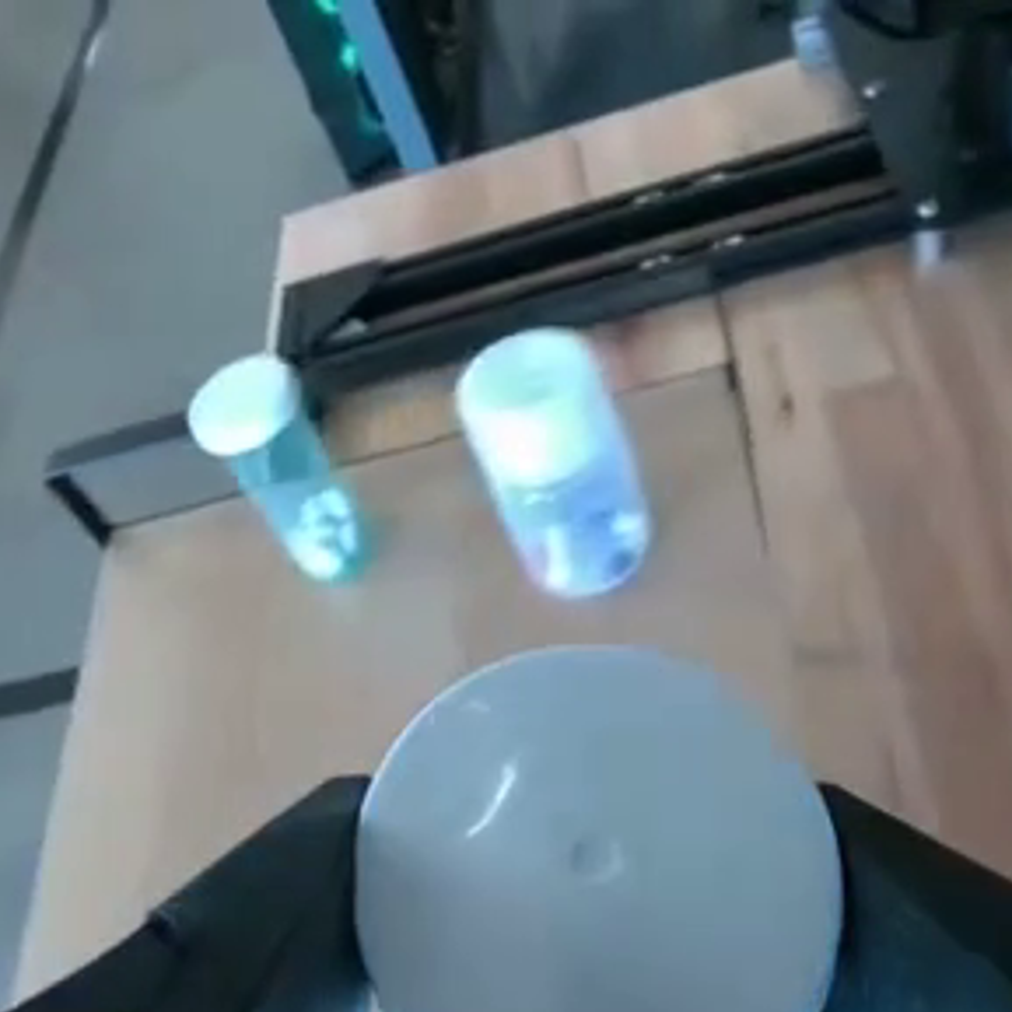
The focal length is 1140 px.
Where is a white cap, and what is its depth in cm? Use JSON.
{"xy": [593, 870], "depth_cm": 8.9}
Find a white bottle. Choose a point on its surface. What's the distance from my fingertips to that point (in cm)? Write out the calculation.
Where the fingertips would meet: at (603, 839), depth ~ 11.0 cm
White bottle: at (555, 456), depth ~ 25.2 cm
Forward = object depth - fingertip depth = 25.2 - 11.0 = 14.2 cm
Right of the fingertips ~ 0.3 cm
Down from the fingertips ~ -6.0 cm
Total distance = sqrt(forward**2 + right**2 + down**2) = sqrt(14.2**2 + 0.3**2 + (-6.0)**2) = 15.4 cm
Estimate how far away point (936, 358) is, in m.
0.494
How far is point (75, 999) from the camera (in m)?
0.064
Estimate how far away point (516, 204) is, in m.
0.662
